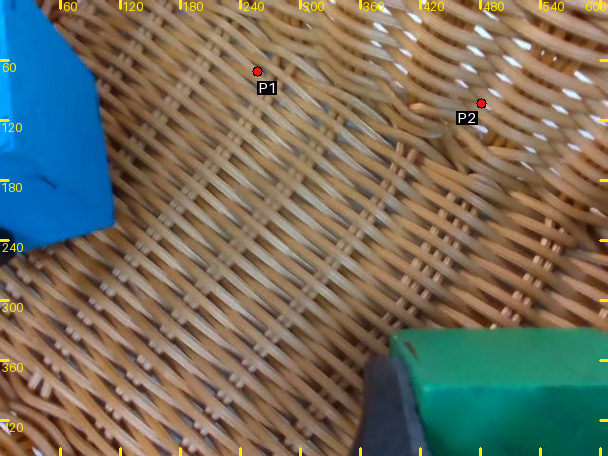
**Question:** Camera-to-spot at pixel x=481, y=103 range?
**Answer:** It's about 5.9 inches away.

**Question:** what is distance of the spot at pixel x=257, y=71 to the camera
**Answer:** Estimated at 7.1 inches.

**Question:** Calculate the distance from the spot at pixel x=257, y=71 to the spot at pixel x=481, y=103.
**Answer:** About 2.7 inches.

